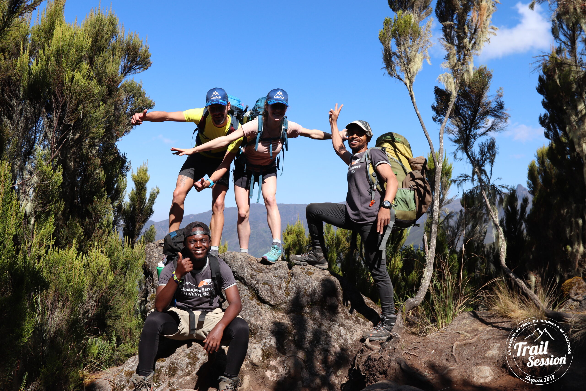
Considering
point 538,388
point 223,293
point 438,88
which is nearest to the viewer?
point 538,388

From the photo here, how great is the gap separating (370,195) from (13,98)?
640 cm

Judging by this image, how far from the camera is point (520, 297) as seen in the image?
5273 millimetres

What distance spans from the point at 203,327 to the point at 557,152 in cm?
659

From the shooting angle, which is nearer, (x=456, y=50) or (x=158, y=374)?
(x=158, y=374)

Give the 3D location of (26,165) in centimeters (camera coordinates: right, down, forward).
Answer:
(-450, -50, 678)

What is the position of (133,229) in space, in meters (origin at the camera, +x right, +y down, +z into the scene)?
(-3.66, 0.78, 9.21)

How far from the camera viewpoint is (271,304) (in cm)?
476

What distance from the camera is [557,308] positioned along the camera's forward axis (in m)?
4.80

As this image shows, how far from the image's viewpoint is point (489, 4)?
5367 millimetres

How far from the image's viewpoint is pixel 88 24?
8359 millimetres

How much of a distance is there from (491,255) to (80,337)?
6.52 metres

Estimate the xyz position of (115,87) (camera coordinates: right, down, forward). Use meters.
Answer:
(-3.71, -2.26, 8.40)

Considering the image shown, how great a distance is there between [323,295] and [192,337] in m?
1.66

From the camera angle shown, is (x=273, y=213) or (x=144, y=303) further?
(x=144, y=303)

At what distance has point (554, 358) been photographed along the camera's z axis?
3.62m

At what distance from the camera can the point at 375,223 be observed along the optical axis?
4.25m

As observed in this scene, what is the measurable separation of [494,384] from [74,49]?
7.67m

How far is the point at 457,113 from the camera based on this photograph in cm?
643

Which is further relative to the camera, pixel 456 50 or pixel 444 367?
pixel 456 50

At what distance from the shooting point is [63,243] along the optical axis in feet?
24.1

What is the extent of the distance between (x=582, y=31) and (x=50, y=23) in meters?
9.13

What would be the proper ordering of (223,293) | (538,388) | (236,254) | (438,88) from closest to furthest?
(538,388)
(223,293)
(236,254)
(438,88)
